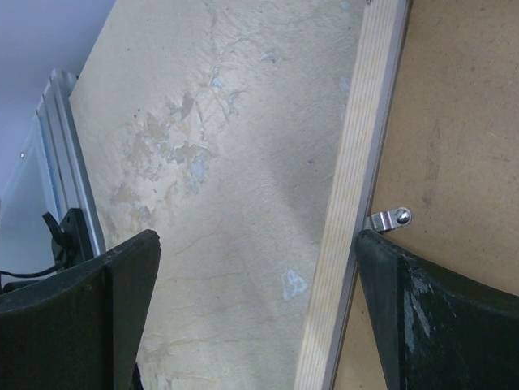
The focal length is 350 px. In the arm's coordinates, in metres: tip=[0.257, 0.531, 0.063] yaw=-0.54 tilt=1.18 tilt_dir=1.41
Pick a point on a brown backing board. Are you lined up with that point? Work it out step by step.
Brown backing board: at (490, 160)
Spot straight below the gripper: (314, 238)
Offset right in the picture ~ 0.081 m
Offset up in the picture ~ 0.026 m
Picture right, in the arm's axes = (cos(yaw), sin(yaw)) = (cos(-0.54), sin(-0.54)) = (0.858, -0.514)
Picture up, in the arm's axes = (-sin(yaw), cos(yaw)) = (0.514, 0.858)
Move = offset right * picture right + offset up * picture up = 0.081 * (0.858, -0.514) + 0.026 * (0.514, 0.858) = (0.083, -0.019) m
Goal = tip + move = (0.257, 0.531) + (0.083, -0.019) = (0.340, 0.512) m
Length of the move = sqrt(0.083**2 + (-0.019)**2) = 0.085 m
Lined up (within 0.02 m)? 0.085 >= 0.02, so no
